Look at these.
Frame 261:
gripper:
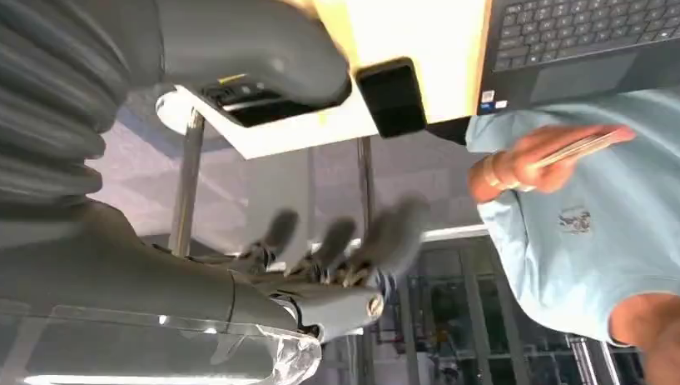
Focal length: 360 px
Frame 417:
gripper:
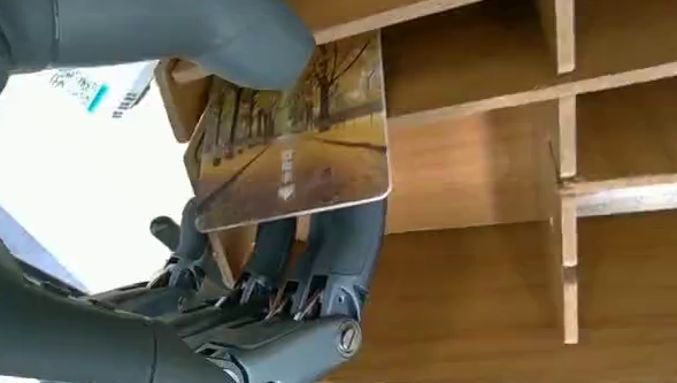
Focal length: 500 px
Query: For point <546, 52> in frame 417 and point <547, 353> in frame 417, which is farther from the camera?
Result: point <547, 353> in frame 417
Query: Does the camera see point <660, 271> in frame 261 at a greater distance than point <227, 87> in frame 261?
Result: yes
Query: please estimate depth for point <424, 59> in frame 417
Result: 14.6 centimetres
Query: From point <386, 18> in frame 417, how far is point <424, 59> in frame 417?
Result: 2.4 centimetres
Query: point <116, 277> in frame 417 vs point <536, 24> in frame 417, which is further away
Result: point <116, 277> in frame 417
